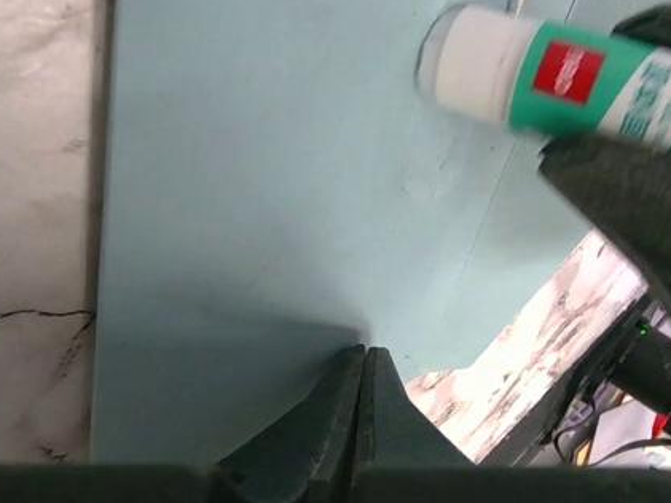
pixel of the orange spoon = Not found
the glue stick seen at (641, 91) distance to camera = 3.5 inches
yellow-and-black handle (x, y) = No yellow-and-black handle visible
